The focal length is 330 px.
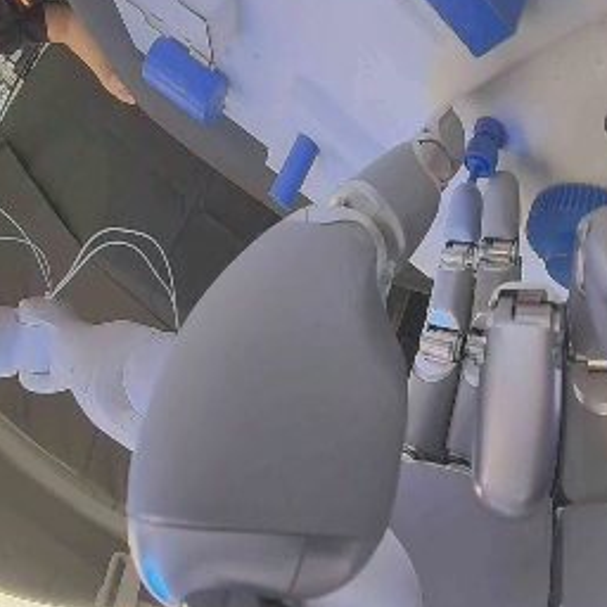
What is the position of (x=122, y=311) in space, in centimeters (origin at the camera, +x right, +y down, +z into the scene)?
(-72.0, 3.5, 120.9)

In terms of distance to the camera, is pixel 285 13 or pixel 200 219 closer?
pixel 285 13

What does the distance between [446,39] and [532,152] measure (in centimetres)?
4.8

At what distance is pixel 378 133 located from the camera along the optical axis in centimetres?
15.0

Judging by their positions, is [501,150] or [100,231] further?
[100,231]

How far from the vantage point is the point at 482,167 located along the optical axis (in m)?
0.099

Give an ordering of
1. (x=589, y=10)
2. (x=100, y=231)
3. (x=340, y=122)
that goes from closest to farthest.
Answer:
(x=589, y=10) → (x=340, y=122) → (x=100, y=231)

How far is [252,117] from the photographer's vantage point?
251mm

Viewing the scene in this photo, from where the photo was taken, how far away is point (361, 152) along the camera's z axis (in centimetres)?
17.4

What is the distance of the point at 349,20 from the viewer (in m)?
0.100

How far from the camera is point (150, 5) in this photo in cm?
14.7

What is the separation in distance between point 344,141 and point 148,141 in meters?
1.231

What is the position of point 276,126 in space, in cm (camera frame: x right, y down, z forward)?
(-2.4, -10.5, 23.1)

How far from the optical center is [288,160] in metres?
0.198

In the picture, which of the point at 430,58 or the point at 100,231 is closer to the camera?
the point at 430,58

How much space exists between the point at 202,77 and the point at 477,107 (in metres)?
0.193

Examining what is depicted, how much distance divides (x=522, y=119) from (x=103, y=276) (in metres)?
1.399

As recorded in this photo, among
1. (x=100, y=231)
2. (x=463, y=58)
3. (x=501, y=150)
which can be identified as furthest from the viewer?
(x=100, y=231)

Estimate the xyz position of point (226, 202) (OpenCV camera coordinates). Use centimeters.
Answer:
(-29.7, -29.7, 119.9)

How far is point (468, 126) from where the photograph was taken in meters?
0.105

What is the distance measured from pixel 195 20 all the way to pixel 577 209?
0.176 metres

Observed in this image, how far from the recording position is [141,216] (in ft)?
3.859

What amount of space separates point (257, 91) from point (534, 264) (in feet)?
0.655
